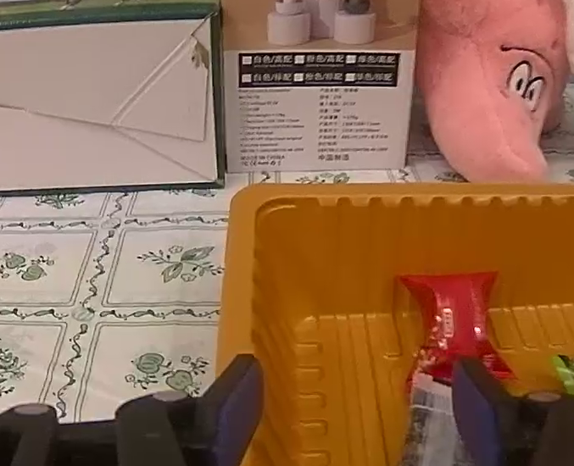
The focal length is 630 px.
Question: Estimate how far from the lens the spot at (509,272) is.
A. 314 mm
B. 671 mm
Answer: A

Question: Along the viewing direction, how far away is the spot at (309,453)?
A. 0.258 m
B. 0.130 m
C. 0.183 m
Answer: A

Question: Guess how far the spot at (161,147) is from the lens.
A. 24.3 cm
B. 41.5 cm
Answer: B

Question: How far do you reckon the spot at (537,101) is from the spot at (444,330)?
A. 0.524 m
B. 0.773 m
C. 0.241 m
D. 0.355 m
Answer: C

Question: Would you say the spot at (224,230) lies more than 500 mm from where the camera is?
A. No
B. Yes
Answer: A

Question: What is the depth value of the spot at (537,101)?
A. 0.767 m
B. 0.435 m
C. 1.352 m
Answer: B

